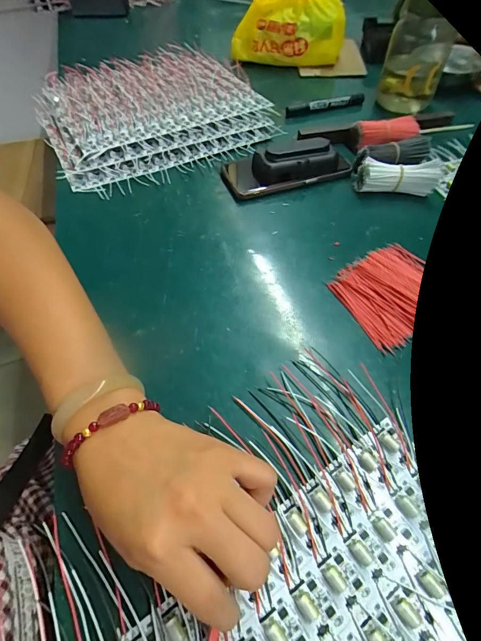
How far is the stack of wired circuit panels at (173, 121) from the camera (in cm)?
55.7
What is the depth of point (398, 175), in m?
0.416
